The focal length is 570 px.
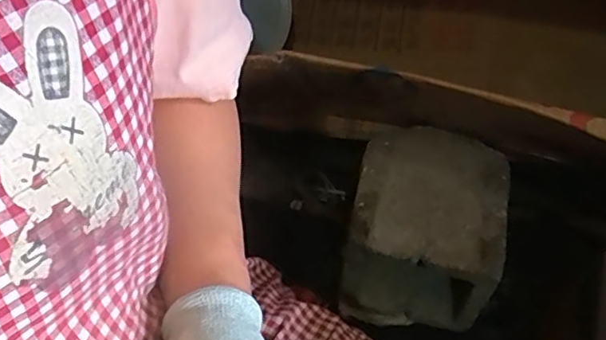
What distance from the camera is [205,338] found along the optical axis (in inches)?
10.77

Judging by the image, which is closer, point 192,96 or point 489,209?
point 192,96

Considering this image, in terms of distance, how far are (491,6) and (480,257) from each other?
0.337 metres

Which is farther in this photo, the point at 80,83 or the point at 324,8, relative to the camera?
the point at 324,8

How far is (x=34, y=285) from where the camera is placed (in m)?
0.204

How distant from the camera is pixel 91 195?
20.8 centimetres

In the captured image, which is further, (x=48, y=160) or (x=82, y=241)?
(x=82, y=241)

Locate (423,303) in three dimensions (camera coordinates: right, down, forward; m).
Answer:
(0.178, 0.197, 0.833)

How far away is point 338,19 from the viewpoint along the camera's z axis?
847 millimetres

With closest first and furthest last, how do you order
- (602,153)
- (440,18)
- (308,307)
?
(308,307) → (602,153) → (440,18)

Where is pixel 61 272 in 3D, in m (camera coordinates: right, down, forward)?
(-0.091, 0.039, 0.213)

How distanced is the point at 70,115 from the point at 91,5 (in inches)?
1.60

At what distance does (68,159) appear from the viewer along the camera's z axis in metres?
0.196

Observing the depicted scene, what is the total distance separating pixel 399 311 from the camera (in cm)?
83.6

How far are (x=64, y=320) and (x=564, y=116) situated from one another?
48.8 centimetres

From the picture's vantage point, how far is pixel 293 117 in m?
0.813

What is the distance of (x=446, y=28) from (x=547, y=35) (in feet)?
0.426

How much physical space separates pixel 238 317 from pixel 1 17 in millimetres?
176

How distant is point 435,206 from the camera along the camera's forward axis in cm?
71.0

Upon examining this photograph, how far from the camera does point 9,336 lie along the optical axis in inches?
8.25

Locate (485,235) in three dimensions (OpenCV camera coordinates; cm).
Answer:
(22.0, 7.9, 68.4)

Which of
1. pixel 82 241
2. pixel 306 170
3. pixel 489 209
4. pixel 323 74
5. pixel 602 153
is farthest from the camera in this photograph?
pixel 306 170

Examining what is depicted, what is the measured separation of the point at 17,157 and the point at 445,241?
22.67 inches
